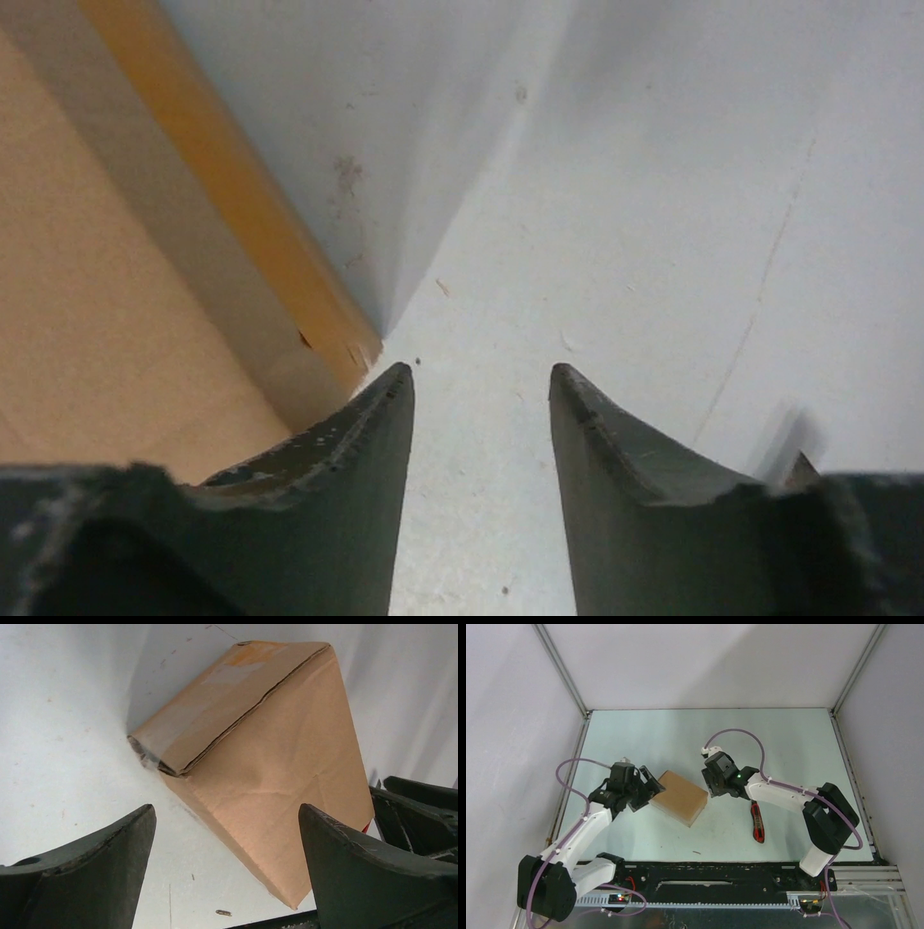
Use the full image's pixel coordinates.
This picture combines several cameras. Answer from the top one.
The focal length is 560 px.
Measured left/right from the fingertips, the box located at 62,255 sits 88 millimetres to the left.
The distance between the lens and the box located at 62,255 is 116 millimetres.
